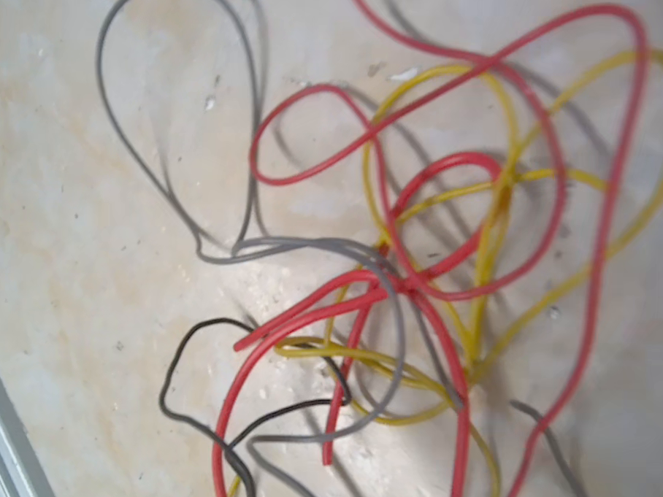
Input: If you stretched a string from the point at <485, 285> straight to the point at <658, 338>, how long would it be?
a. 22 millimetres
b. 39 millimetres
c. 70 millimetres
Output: b
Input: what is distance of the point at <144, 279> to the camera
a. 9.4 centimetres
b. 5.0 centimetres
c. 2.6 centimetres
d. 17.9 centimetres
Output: d
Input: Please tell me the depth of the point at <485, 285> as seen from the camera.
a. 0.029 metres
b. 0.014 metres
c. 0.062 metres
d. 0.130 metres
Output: d
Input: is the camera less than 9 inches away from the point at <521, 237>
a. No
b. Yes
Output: b
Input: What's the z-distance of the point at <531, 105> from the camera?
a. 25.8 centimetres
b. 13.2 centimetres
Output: b
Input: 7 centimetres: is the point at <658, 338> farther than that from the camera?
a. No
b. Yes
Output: b
